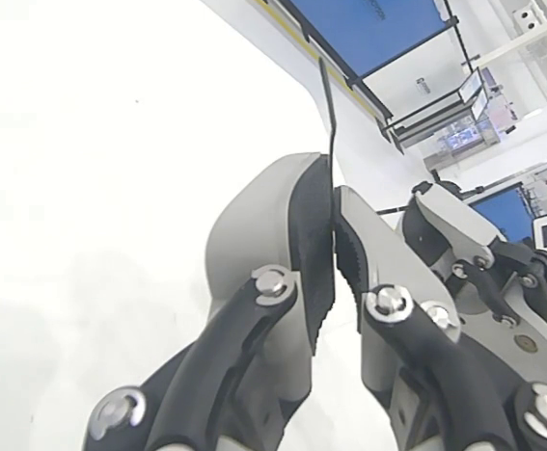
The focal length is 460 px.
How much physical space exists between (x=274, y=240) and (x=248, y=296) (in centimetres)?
1.9

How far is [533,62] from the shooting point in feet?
16.29

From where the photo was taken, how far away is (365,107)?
11.924 ft

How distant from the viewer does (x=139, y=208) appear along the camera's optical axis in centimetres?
32.2

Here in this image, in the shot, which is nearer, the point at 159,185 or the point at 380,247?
the point at 380,247

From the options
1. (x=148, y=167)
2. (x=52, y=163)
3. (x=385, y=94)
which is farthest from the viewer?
(x=385, y=94)

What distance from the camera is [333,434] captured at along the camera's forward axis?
0.40 meters

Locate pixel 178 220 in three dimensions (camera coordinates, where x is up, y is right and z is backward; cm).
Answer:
(0.5, -7.2, -35.2)

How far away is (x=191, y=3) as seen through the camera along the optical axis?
20.21 inches

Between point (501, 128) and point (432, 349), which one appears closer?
point (432, 349)

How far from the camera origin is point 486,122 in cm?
386.6

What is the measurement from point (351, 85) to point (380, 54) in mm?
385

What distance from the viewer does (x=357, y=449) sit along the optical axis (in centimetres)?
42.2

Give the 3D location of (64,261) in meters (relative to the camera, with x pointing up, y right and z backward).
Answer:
(-0.019, -0.114, -0.261)

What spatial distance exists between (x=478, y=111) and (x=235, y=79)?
3.49 meters

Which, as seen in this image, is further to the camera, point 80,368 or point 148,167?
point 148,167

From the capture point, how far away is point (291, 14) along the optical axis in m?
2.79

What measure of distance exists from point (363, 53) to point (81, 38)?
3.17 m

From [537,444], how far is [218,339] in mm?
60

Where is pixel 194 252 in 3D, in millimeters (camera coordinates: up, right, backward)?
(-20, -59, -351)

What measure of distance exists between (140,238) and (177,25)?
27.1 cm

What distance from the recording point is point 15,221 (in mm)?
249

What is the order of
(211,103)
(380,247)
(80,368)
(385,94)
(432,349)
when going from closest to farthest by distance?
(432,349)
(380,247)
(80,368)
(211,103)
(385,94)
